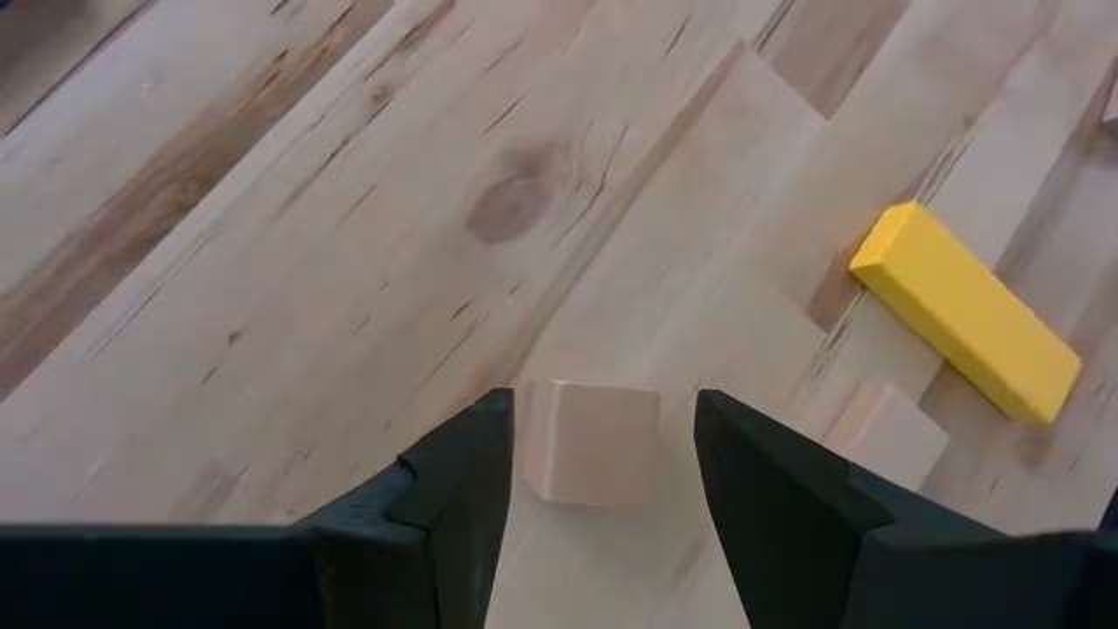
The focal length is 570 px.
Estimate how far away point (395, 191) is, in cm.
16.4
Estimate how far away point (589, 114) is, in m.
0.180
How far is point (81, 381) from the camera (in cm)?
14.2
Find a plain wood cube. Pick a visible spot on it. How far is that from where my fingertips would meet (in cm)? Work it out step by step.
Where the fingertips would meet: at (615, 418), depth ≈ 11.0 cm
Plain wood cube: at (593, 442), depth ≈ 14.7 cm
Forward = object depth − fingertip depth = 14.7 − 11.0 = 3.7 cm
Right of the fingertips ≈ -0.2 cm
Down from the fingertips ≈ 1.3 cm
Total distance = √(forward² + right² + down²) = √(3.7² + (-0.2)² + 1.3²) = 3.9 cm
